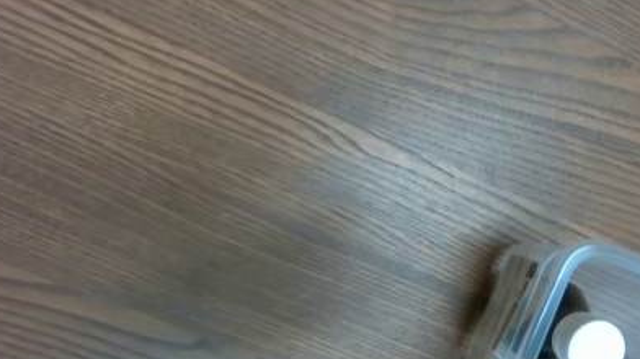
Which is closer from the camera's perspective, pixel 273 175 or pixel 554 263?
pixel 554 263

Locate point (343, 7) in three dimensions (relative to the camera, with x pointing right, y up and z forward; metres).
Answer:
(0.016, 0.108, 0.346)

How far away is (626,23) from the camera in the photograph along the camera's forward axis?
1.147ft

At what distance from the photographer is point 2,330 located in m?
0.34

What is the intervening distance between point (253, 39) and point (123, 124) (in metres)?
0.09

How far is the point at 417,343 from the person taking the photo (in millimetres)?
345

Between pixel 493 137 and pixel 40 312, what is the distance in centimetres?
30.5

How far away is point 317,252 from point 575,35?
22.8cm

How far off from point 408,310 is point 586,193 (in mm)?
149

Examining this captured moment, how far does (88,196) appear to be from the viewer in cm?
34.2

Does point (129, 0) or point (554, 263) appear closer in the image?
point (554, 263)

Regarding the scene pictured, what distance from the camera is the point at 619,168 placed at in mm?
349

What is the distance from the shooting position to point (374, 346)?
0.34m

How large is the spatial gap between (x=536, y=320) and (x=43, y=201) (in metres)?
0.29

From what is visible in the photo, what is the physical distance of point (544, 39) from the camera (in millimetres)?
348

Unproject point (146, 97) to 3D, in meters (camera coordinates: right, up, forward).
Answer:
(-0.103, 0.049, 0.343)

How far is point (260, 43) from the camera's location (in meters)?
0.34

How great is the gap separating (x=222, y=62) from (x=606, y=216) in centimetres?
27.6

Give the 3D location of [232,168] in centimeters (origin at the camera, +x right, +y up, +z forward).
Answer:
(-5.3, 0.6, 34.4)

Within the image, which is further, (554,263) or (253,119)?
(253,119)

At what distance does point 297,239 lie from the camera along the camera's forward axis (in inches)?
13.54
